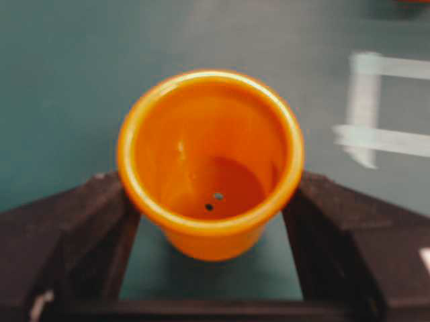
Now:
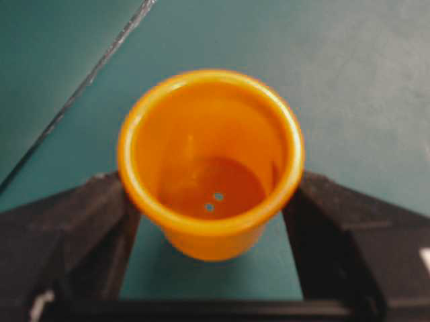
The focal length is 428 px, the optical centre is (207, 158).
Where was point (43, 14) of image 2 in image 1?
out of view
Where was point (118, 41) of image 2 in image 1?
out of view
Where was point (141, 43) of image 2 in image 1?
out of view
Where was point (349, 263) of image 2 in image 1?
on the gripper
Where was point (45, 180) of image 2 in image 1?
out of view
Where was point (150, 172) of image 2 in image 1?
moved
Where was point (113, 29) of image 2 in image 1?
out of view
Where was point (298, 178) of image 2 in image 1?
moved
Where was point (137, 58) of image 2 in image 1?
out of view
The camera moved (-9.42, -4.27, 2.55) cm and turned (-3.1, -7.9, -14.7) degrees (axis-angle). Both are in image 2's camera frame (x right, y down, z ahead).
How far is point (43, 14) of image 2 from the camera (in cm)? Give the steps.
Same point in image 1: out of view, so can't triangulate
Depth by eye ≈ 30.2 cm
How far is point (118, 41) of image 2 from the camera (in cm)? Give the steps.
Same point in image 1: out of view, so can't triangulate
Depth by eye ≈ 27.7 cm
